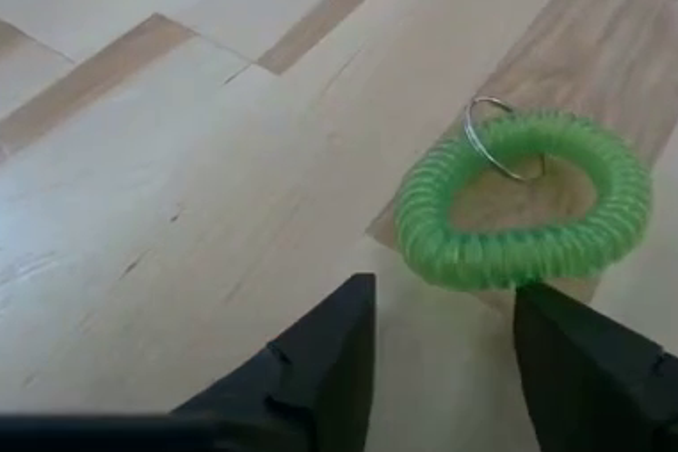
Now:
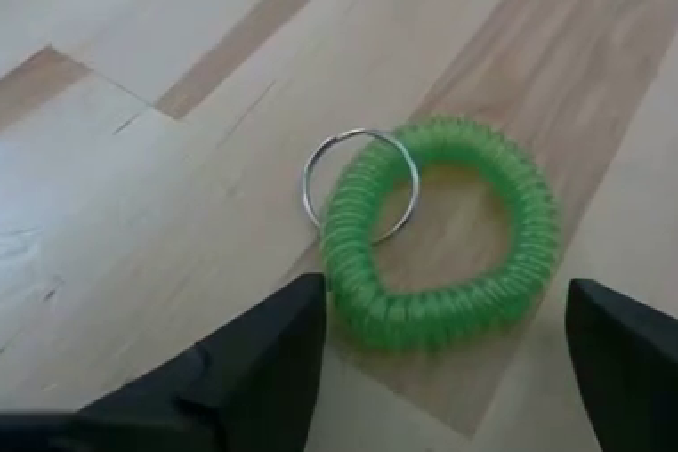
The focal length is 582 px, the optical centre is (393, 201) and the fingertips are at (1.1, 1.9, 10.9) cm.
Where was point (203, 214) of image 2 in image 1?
[306, 155]
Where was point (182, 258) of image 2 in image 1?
[288, 192]
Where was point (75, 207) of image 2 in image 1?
[190, 147]
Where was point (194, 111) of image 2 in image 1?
[293, 68]
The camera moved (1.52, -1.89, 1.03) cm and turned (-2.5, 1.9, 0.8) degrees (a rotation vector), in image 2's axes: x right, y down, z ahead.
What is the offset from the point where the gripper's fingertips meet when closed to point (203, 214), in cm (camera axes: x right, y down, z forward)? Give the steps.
Match in image 1: (306, 155)
Lens distortion: small
Corrected for the turn = (306, 155) rotated by (2.5, -1.9, -0.8) degrees = (285, 130)
Parallax in y = 130 - 214 = -84 px
Pixels from centre = 130 - 201 = -71 px
Depth = (focal length × move down - pixels from centre × move ahead) / parallax = (582 × (-1.89) - (-71) × 1.03) / (-84) = (-1099.98 - (-73.13)) / (-84) = -1026.85 / (-84) = 12.2 cm
Right of the camera = (x - centre x) × depth / focal length = (203 - 393) × 12.2 / 582 = -4.0 cm
Down from the camera = (y - centre y) × depth / focal length = (214 - 201) × 12.2 / 582 = 0.3 cm
Offset = (right, down, depth) - fingertips = (-4.0, 0.3, 12.2) - (1.1, 1.9, 10.9) = (-5.1, -1.6, 1.3) cm
If I closed now, would that point be between the fingertips? no
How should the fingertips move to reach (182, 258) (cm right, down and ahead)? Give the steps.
Match in image 1: (288, 192)
Lens distortion: small
Corrected for the turn = (288, 192) rotated by (2.5, -1.9, -0.8) degrees = (267, 168)
Parallax in y = 168 - 258 = -90 px
Pixels from centre = 168 - 201 = -33 px
Depth = (focal length × move down - pixels from centre × move ahead) / parallax = (582 × (-1.89) - (-33) × 1.03) / (-90) = (-1099.98 - (-33.99)) / (-90) = -1065.99 / (-90) = 11.8 cm
Right of the camera = (x - centre x) × depth / focal length = (182 - 393) × 11.8 / 582 = -4.3 cm
Down from the camera = (y - centre y) × depth / focal length = (258 - 201) × 11.8 / 582 = 1.2 cm
Offset = (right, down, depth) - fingertips = (-4.3, 1.2, 11.8) - (1.1, 1.9, 10.9) = (-5.4, -0.7, 0.9) cm
If I closed now, would that point be between the fingertips? no
